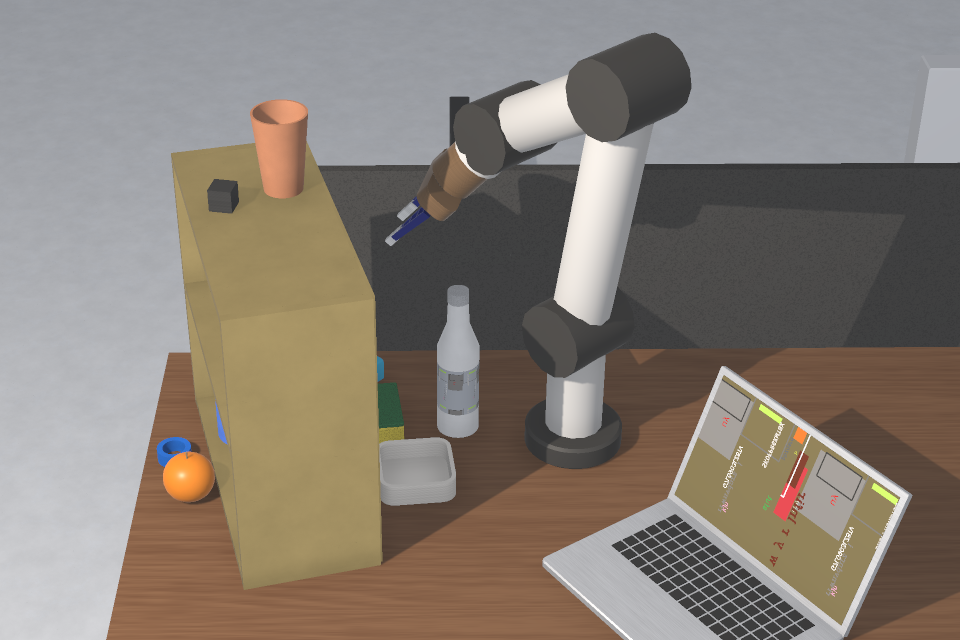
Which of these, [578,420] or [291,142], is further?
[578,420]

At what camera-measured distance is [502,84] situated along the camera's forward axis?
5015mm

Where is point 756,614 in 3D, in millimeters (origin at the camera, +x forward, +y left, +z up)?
(2172, -346, -369)

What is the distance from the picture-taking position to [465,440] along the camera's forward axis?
8.160 feet

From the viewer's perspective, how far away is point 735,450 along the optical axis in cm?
227.8

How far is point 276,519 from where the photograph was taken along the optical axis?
2172 millimetres

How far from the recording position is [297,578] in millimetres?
2234

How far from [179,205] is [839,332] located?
125.2 centimetres

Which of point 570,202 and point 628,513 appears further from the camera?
point 570,202

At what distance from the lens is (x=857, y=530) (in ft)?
6.989

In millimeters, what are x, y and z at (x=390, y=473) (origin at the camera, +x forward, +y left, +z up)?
(2417, 125, -214)

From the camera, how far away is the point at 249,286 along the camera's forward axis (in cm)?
205.8

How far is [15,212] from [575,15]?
1.940 m

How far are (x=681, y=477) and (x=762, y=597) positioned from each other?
22.0 centimetres

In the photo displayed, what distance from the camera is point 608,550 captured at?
7.453ft

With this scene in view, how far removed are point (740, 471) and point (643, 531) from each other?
15.2 cm

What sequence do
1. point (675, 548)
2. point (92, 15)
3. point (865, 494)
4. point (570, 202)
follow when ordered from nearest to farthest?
point (865, 494), point (675, 548), point (570, 202), point (92, 15)
